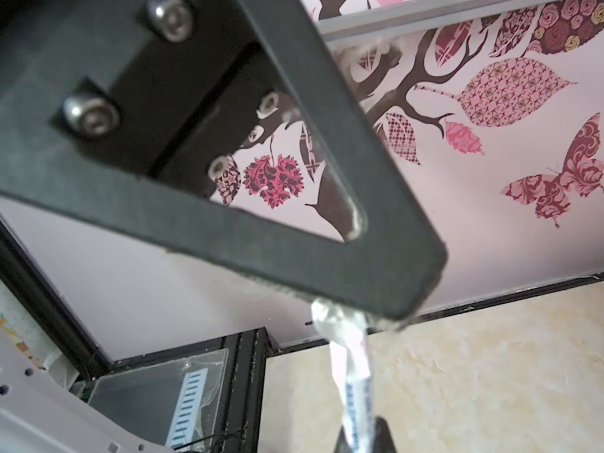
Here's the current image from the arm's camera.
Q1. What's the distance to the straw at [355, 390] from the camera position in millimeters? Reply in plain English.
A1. The depth is 75 mm.

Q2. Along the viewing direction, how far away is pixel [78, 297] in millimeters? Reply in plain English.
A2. Pixel [78, 297] sits about 690 mm away.

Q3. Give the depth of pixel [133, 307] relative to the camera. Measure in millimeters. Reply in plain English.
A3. Pixel [133, 307] sits about 697 mm away.

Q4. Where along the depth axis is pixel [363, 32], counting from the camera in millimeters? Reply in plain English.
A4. Estimated at 441 mm.

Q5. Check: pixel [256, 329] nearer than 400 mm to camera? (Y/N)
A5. N.

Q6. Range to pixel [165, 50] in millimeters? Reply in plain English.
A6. The camera is 73 mm from pixel [165, 50].

